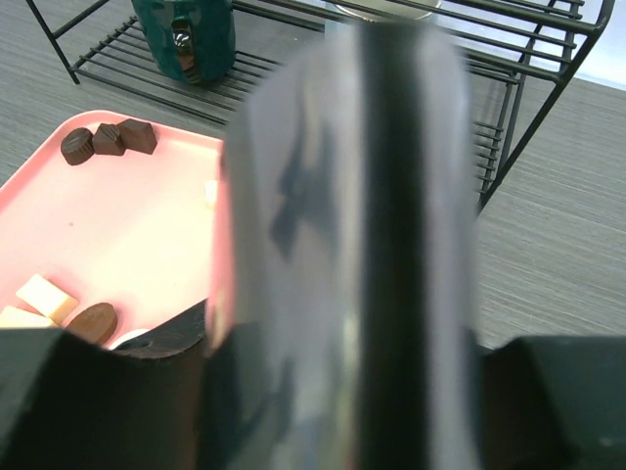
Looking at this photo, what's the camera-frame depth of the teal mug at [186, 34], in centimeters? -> It's about 31.0 cm away.
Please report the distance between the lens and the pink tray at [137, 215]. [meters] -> I'd say 0.314 m.
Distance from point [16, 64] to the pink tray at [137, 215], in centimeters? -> The distance is about 26.8 cm.
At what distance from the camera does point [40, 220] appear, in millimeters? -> It's 310 mm away.
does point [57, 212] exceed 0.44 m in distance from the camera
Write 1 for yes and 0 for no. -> 0
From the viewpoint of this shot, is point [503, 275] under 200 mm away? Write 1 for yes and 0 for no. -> 0
